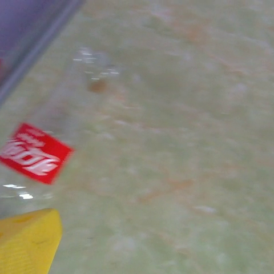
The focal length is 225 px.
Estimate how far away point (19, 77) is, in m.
0.306
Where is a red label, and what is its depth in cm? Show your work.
Pixel: (34, 153)
Edges: (22, 173), (46, 133)
Apparent size = √((46 - 22)² + (173 - 133)²) = 47 px
True size ≈ 4.5 cm
Distance = focal length × true size / apparent size = 225 × 4.5 / 47 = 21.5 cm
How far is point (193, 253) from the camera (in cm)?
27.7
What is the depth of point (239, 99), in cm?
34.1
